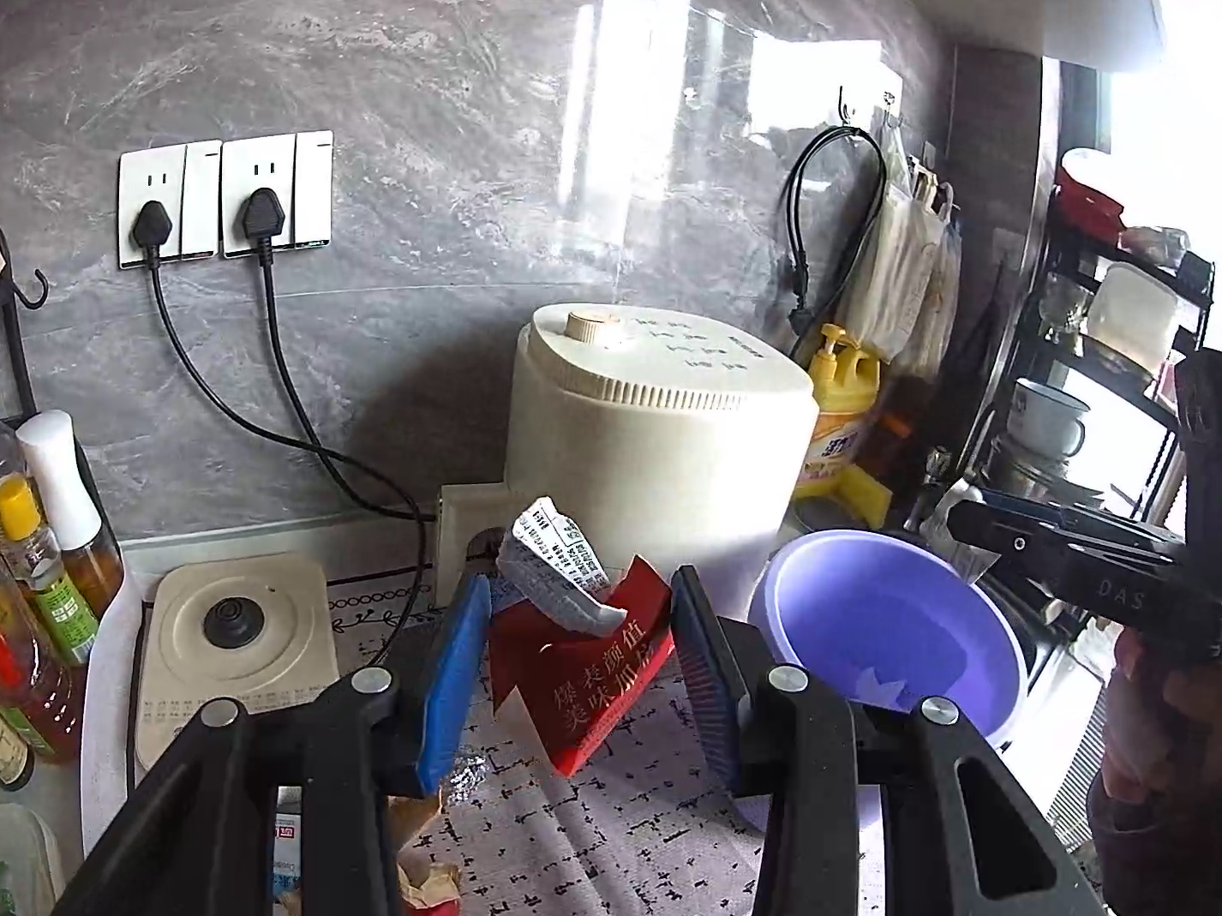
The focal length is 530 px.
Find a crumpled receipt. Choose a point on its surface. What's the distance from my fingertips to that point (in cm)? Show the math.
Where the fingertips would meet: at (573, 586), depth ≈ 13.1 cm
Crumpled receipt: at (556, 565), depth ≈ 11.5 cm
Forward = object depth − fingertip depth = 11.5 − 13.1 = -1.6 cm
Right of the fingertips ≈ -0.4 cm
Down from the fingertips ≈ -0.9 cm
Distance = √(forward² + right² + down²) = √((-1.6)² + (-0.4)² + (-0.9)²) = 1.9 cm
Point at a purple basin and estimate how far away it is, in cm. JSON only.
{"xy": [877, 586], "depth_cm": 33.9}
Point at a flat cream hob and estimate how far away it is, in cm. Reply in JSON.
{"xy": [235, 646], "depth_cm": 32.9}
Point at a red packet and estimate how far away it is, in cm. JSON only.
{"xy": [595, 689], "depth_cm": 11.1}
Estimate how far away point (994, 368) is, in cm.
60.2
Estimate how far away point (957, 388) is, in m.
0.64
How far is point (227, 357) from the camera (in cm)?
35.0
